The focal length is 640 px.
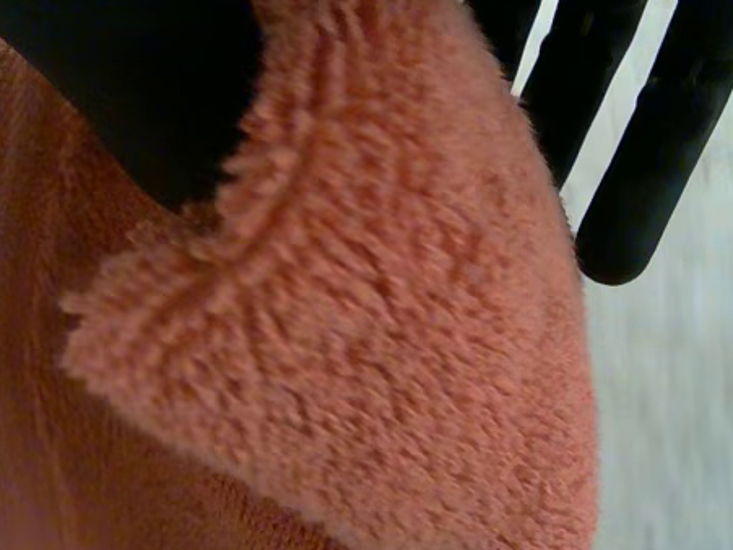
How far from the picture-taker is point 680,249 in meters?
0.496

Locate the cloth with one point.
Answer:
[359,370]

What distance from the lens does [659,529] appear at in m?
0.428

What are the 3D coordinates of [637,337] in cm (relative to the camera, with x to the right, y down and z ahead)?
(20.7, 4.8, 47.5)

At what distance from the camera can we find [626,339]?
0.475 meters

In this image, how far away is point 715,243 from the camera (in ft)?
1.627

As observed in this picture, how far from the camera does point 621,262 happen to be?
11.9 centimetres

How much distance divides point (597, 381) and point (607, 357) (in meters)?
0.021

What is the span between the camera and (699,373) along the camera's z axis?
462mm

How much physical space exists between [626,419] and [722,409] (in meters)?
0.072

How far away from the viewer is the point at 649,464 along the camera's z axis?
443 millimetres

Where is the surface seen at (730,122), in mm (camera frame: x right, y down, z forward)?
(319, -133, 533)

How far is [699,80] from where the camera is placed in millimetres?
108
